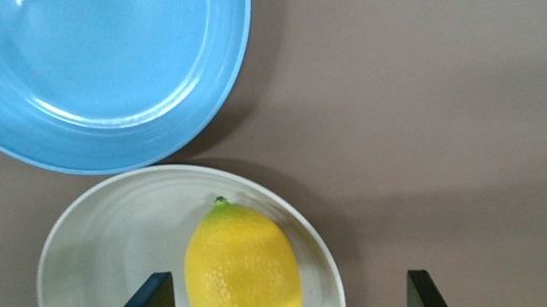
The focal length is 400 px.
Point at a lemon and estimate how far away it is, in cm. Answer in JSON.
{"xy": [243, 278], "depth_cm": 21.5}
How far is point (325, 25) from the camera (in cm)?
22.8
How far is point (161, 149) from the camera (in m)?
0.231
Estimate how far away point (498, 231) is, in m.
0.253
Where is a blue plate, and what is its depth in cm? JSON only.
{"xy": [49, 121], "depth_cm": 24.4}
